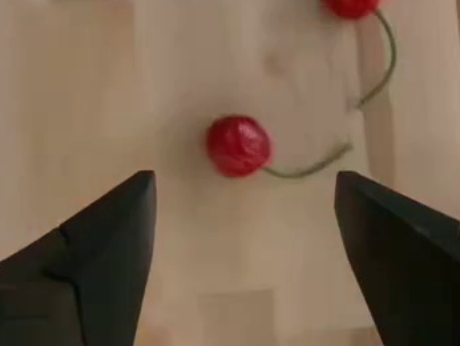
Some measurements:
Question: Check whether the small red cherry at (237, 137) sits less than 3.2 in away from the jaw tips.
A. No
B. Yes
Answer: B

